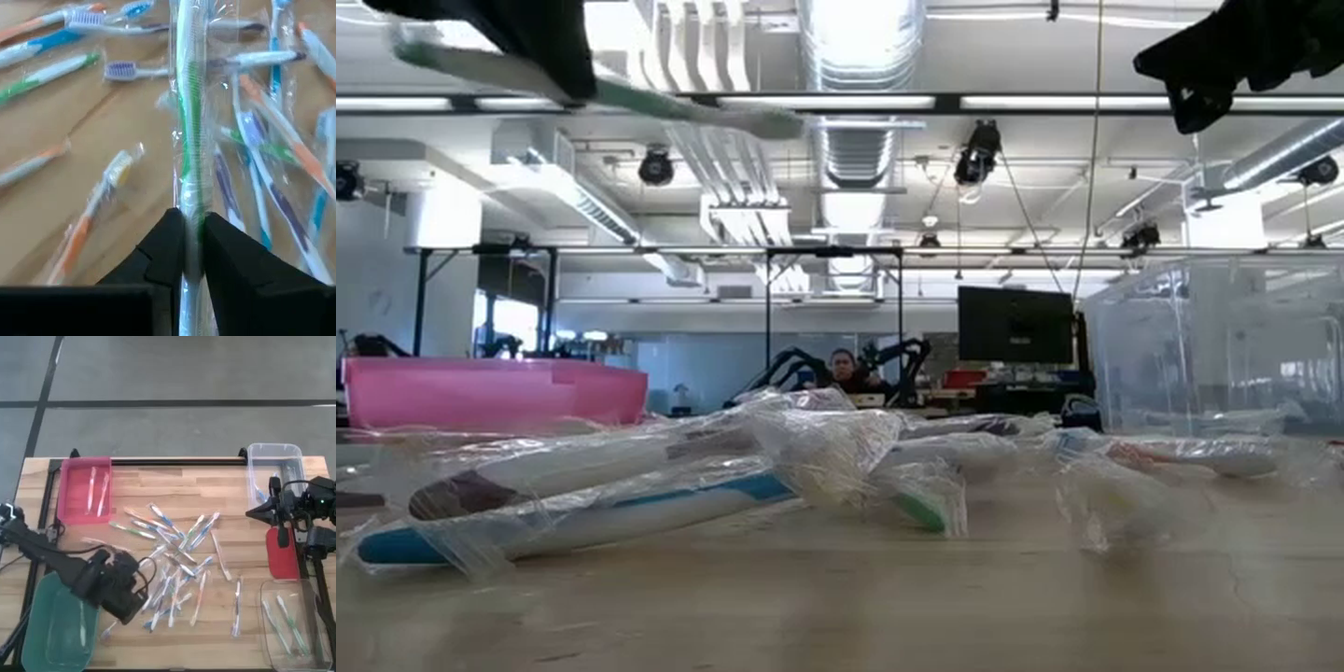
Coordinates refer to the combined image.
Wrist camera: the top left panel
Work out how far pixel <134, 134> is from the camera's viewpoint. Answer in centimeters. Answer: 28.0
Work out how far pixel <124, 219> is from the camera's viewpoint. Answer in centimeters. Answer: 26.6
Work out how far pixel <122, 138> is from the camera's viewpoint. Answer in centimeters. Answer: 27.9
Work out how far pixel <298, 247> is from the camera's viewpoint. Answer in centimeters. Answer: 26.3
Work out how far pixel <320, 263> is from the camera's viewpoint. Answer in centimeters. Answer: 25.2
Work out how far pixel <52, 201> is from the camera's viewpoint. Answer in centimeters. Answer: 26.7
